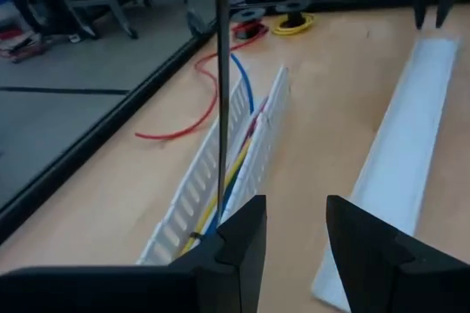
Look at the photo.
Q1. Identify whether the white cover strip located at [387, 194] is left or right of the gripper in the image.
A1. right

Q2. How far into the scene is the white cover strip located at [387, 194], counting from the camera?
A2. 24.1 cm

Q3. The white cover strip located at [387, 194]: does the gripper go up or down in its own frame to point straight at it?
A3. down

